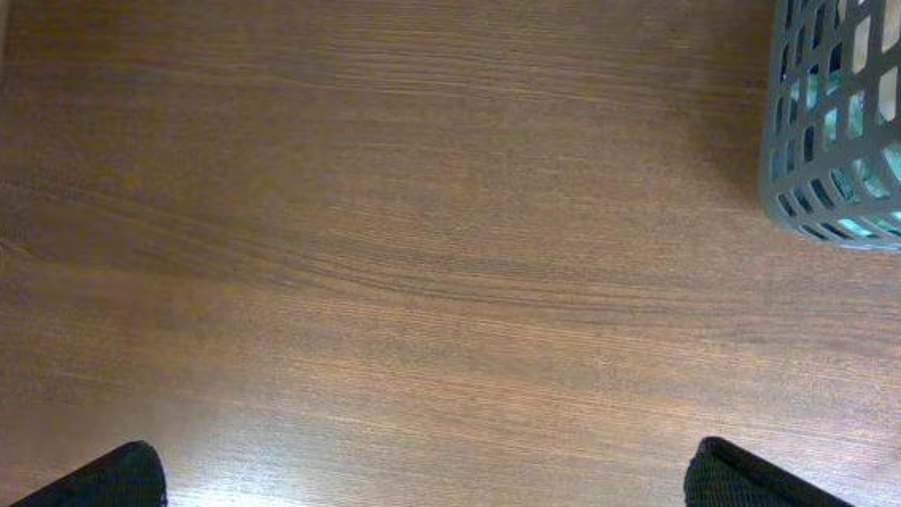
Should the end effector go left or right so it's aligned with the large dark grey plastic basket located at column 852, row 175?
right
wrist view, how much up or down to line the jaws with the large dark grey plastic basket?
up by 1.1 cm
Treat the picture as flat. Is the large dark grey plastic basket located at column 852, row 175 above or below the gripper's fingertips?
above
